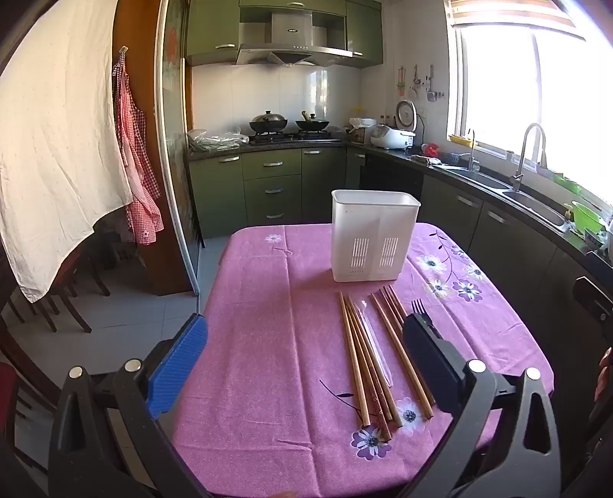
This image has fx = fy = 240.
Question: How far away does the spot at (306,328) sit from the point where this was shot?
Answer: Around 13.5 in

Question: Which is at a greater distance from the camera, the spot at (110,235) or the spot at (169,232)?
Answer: The spot at (110,235)

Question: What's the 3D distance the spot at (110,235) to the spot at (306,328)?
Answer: Around 79.2 in

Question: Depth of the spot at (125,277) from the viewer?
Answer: Around 59.6 in

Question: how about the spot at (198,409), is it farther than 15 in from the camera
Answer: No

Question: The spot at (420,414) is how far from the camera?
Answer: Around 8.3 in

